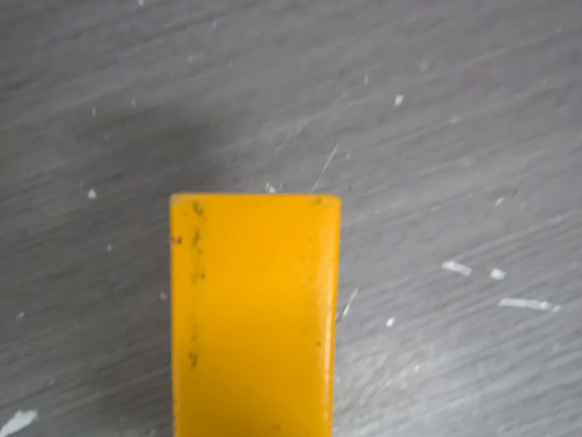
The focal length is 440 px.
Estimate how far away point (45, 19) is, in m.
0.12
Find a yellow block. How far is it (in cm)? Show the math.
Position in the image: (254, 248)
Edge pixels: (175, 428), (330, 428)
Apparent size = 330 − 175 = 155 px
Actual size ≈ 2.7 cm
Distance = focal length × actual size / apparent size = 440 × 2.7 / 155 = 7.7 cm
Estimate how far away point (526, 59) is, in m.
0.13
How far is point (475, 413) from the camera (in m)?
0.14
